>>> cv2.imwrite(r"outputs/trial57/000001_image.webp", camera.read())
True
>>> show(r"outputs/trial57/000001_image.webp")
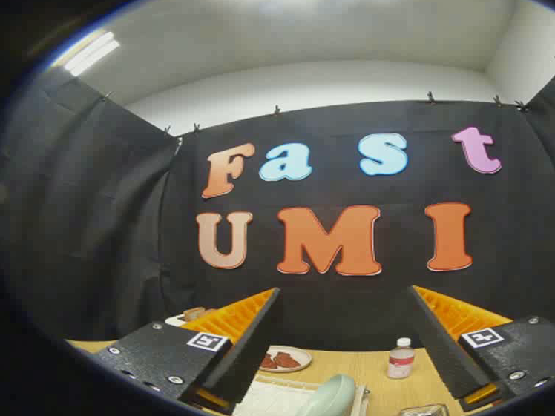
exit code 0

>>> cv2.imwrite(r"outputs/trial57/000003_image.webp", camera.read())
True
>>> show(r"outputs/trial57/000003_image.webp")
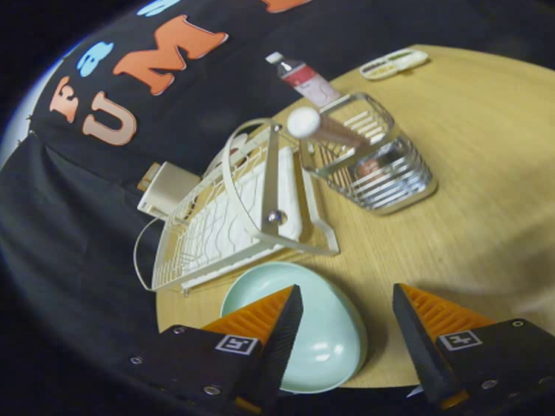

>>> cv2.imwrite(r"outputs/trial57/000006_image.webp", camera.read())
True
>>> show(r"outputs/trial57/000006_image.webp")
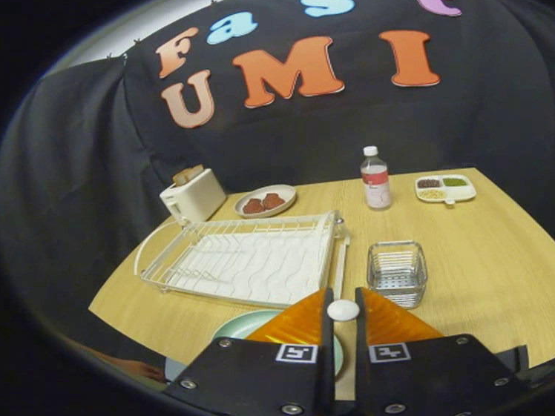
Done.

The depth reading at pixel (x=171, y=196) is 72.5 cm.
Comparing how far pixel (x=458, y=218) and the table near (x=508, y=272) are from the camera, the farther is pixel (x=458, y=218).
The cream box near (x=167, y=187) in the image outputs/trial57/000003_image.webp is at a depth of 70.5 cm.
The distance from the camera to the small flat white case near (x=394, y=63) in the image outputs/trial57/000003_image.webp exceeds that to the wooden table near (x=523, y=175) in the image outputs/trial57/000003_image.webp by 24.2 cm.
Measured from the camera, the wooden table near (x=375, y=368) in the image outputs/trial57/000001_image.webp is 46.9 cm away.
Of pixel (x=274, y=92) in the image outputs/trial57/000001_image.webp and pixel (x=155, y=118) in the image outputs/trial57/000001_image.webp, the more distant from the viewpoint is pixel (x=155, y=118) in the image outputs/trial57/000001_image.webp.
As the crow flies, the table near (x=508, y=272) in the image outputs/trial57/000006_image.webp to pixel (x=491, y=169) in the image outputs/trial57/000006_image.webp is 56.8 cm.
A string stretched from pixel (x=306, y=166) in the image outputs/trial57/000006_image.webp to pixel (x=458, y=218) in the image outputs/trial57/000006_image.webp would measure 55.6 cm.
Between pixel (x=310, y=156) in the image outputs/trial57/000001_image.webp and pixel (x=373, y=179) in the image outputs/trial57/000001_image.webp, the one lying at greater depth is pixel (x=310, y=156) in the image outputs/trial57/000001_image.webp.
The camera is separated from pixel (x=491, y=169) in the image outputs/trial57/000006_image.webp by 57.5 cm.
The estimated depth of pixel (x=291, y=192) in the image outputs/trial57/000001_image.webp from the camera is 85.4 cm.
